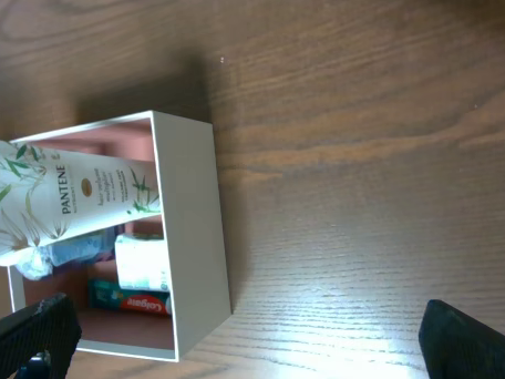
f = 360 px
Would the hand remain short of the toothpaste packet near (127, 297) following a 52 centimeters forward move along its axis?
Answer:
no
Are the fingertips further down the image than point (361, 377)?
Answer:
No.
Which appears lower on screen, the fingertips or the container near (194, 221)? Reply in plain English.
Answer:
The fingertips are lower in the photo.
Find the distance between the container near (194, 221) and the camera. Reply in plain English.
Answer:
Somewhere near 30.3 centimeters.
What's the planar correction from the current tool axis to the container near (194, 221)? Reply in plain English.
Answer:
In the gripper frame, pointing the fingers straight at the container near (194, 221) calls for a shift of 4.3 centimeters left and 7.4 centimeters down.
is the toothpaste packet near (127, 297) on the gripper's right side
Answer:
no
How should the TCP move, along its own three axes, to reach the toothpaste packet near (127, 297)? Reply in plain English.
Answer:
The gripper should go 12.6 centimeters left, 18.9 centimeters down and 23.3 centimeters forward.
